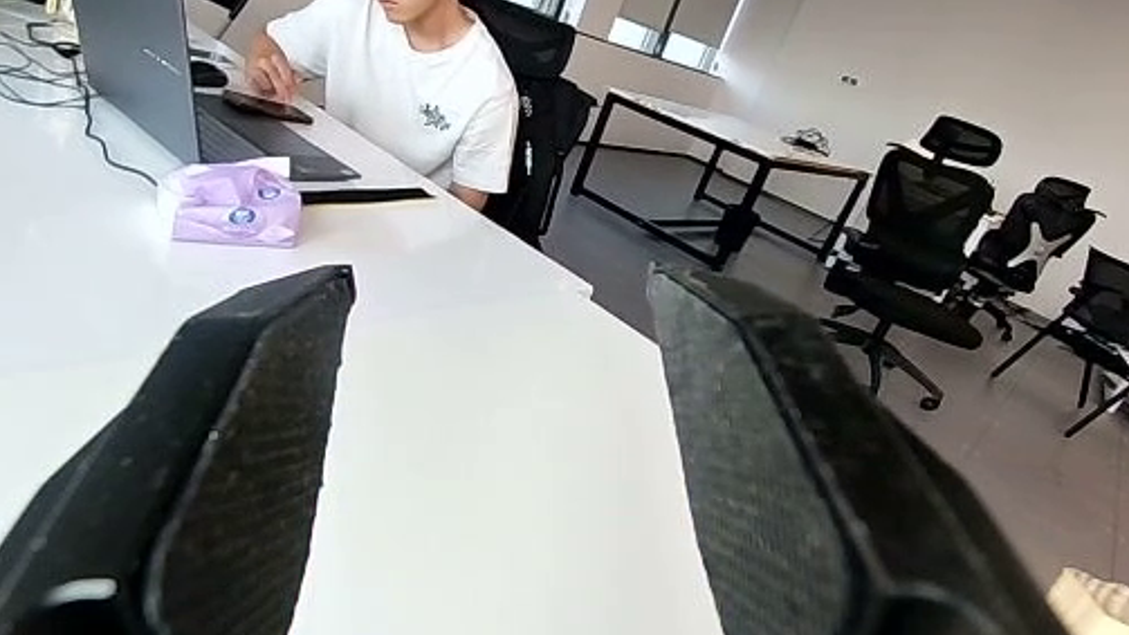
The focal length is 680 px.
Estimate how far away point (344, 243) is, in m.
0.75
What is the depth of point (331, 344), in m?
0.09
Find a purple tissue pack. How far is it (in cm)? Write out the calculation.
Location: (218, 203)
Edge pixels: (227, 242), (231, 164)
Apparent size = √((231 − 227)² + (242 − 164)²) = 78 px
Physical size ≈ 7.6 cm
Depth = focal length × physical size / apparent size = 680 × 7.6 / 78 = 66.3 cm
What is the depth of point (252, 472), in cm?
6.6
